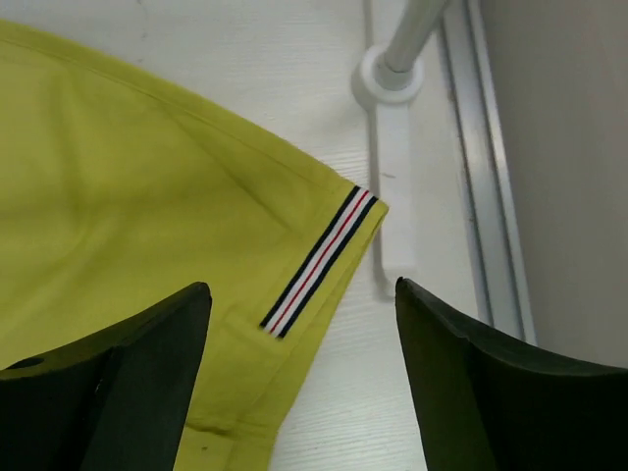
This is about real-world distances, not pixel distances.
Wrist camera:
How far does the spot at (18, 370) sit from the spot at (10, 252)?
Answer: approx. 29.0 cm
In terms of distance from the camera, does the spot at (389, 142) exceed the spot at (18, 370)?
Answer: yes
Depth estimate for the spot at (10, 252), please.
Answer: approx. 29.4 cm
If I drew a straight line from the spot at (207, 346) to the spot at (578, 52), how long would it be?
Answer: approx. 36.7 cm
